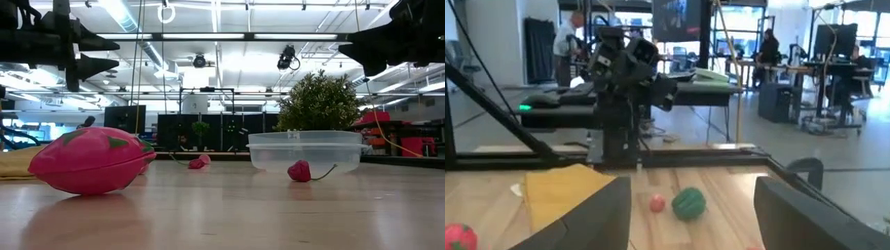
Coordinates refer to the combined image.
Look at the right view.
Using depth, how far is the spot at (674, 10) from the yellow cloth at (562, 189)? About 737 mm
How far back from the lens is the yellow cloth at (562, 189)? About 595 mm
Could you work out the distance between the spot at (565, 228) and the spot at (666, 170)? About 694 mm
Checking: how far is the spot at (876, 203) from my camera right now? About 2521 mm
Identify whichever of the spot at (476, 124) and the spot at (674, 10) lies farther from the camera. The spot at (476, 124)
